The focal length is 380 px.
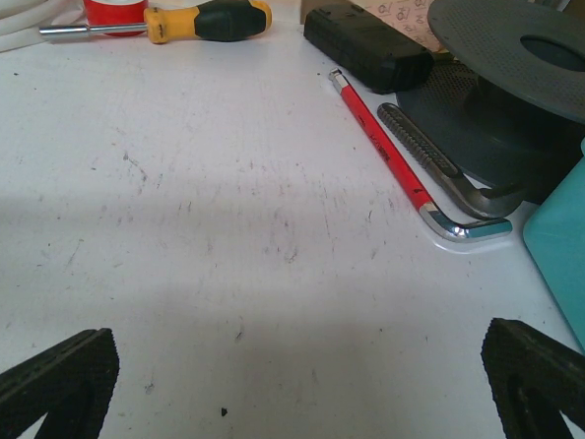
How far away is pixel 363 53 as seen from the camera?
30.7 centimetres

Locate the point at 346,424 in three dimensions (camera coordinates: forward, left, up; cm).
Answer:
(14.9, -2.1, -8.0)

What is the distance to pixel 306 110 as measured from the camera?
0.933ft

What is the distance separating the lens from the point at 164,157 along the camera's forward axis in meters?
0.227

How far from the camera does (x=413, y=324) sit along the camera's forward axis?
7.15 inches

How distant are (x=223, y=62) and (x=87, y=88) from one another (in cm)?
10.5

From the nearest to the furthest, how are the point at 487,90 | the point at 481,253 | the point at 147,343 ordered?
the point at 147,343, the point at 481,253, the point at 487,90

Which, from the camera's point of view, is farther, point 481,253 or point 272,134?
point 272,134

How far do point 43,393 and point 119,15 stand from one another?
31.2 centimetres

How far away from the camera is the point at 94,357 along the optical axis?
86 mm

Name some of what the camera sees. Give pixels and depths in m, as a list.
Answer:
- red hex key (391, 159): 0.252 m
- teal box (573, 243): 0.195 m
- black spool (514, 66): 0.242 m

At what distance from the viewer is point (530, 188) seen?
0.259 meters

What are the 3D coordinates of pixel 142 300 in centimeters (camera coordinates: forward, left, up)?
(16.8, 6.6, -3.6)

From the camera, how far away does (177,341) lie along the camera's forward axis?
0.159m

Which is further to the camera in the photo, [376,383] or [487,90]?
[487,90]

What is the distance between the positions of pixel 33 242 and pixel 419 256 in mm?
193

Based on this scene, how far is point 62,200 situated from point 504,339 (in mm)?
202

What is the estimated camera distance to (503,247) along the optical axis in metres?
0.227
